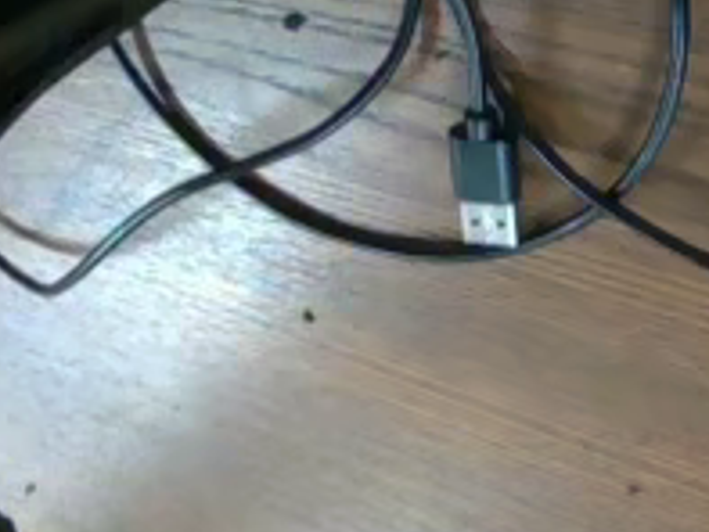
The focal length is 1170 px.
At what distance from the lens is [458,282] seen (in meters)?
0.286

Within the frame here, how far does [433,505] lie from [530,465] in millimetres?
38

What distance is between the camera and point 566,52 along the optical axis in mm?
240

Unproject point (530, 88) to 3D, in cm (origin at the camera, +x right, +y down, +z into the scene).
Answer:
(3.8, -3.9, 24.9)

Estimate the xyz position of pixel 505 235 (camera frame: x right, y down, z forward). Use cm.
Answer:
(3.5, -0.7, 26.9)

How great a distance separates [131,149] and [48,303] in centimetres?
7.9

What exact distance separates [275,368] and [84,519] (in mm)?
135

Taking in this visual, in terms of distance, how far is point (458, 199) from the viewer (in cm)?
27.0

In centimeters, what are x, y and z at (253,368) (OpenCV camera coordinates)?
(-2.8, 2.9, 34.3)

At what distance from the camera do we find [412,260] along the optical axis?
0.291 m

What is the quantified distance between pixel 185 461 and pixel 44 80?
0.651ft

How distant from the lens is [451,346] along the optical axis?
297mm

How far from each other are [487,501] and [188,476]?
112 mm

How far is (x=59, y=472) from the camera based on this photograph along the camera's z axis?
429 mm

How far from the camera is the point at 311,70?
28.0 cm

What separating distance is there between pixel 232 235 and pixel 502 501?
0.101 meters

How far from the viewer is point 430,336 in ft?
0.984

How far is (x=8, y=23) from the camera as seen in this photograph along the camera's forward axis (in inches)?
6.63
